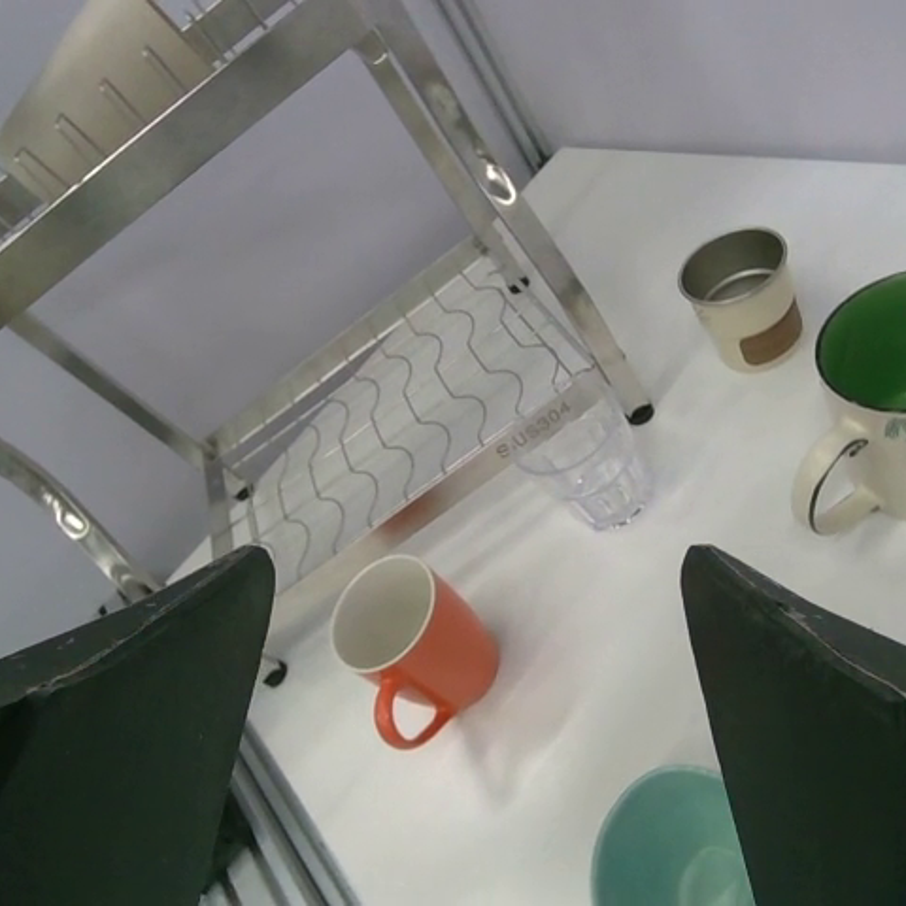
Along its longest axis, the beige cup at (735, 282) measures 102 mm.
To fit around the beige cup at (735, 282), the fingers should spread 64 mm.
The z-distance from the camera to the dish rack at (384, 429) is 679 mm.
